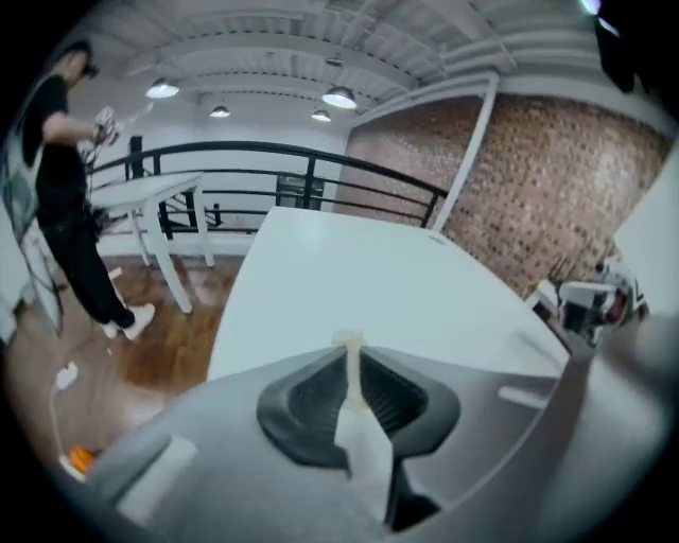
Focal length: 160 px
How far from the camera would you say point [438, 307] is?
About 0.21 m from the camera.

If I'm looking through this camera, how far away is point [456, 240]?
The camera is 1.59 m from point [456, 240].

How far is point [438, 307] to point [255, 184]?
My estimate is 5.08 m.

Is point [431, 152] nearer the camera than point [255, 184], or is it the reverse?
Point [431, 152] is nearer the lens.

Estimate how far point [456, 240] lies from point [385, 200] in the physical scene.
1.71 m or so.

Distance of point [199, 277] from the lens?
I'd estimate 1.01 m.

What's farther from the viewpoint: point [346, 320] or point [385, 200]?
Point [385, 200] sits farther back.

